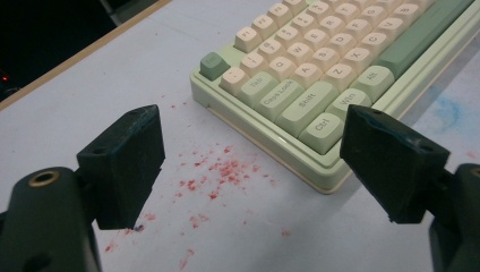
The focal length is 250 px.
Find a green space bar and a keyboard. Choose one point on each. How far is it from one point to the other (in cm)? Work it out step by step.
Green space bar: at (404, 51), depth: about 15.3 cm
Keyboard: at (325, 54), depth: about 16.8 cm
Gap in the image plane: about 4.5 cm
Depth gap = 16.8 - 15.3 = 1.5 cm
Straight-line distance = sqrt(gap in the image plane^2 + depth gap^2) = sqrt(4.5^2 + 1.5^2) = 4.7 cm
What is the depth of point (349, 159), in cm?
9.8
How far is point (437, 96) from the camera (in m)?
0.158
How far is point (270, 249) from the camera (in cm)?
13.2
